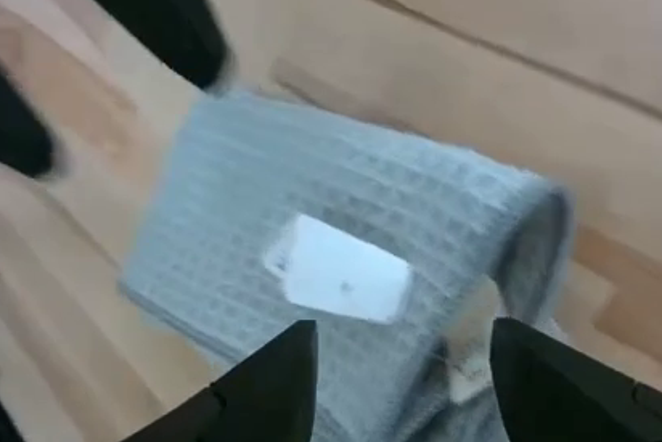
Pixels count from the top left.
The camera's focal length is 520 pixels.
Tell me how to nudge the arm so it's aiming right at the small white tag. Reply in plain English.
Before approaching the small white tag, the arm must first move 1.8 centimeters left and 0.1 centimeters up.

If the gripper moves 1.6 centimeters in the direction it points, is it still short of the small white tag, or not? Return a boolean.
True

